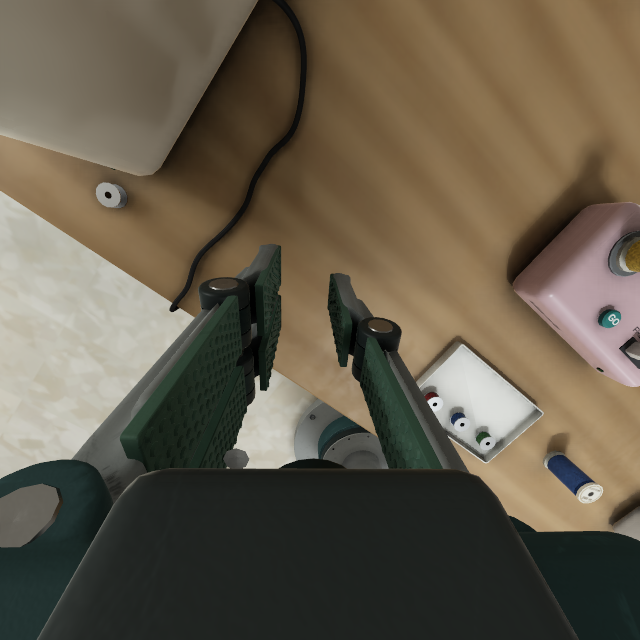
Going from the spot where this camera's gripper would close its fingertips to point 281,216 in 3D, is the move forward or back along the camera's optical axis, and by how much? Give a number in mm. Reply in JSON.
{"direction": "forward", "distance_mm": 102}

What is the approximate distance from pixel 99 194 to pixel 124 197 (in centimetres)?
1.8

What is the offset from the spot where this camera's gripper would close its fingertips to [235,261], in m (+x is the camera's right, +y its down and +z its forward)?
(-0.076, -0.050, 0.113)

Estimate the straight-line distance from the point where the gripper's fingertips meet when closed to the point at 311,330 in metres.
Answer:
0.143

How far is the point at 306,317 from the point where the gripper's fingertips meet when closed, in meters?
0.137

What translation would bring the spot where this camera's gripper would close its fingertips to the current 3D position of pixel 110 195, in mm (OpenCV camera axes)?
(-182, -104, 84)

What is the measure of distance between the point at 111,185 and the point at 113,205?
1.6 cm

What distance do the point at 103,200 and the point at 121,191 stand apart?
0.058 feet

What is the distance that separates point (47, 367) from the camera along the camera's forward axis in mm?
1129

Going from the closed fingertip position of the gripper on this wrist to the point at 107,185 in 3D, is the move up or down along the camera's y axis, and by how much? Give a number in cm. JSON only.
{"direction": "up", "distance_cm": 10.9}

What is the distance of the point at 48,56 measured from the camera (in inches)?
4.61

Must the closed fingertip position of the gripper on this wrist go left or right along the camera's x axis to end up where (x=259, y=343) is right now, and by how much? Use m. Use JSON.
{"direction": "left", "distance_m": 0.023}

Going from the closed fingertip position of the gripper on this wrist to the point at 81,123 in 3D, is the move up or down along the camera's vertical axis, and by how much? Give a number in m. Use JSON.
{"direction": "up", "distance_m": 0.094}

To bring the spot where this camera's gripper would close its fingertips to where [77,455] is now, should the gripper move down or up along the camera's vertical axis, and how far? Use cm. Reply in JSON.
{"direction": "down", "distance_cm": 3.6}

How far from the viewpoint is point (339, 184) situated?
27.2cm

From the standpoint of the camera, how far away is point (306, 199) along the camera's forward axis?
0.274m

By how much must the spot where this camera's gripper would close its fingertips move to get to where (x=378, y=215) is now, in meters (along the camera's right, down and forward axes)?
(0.067, -0.095, 0.108)

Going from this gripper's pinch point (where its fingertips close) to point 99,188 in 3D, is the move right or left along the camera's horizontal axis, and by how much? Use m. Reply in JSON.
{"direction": "left", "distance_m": 0.184}

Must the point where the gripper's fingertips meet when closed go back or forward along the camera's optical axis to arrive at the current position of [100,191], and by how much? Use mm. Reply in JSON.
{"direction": "forward", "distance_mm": 75}

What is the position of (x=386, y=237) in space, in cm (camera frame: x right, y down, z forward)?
(6.8, -8.4, 29.0)
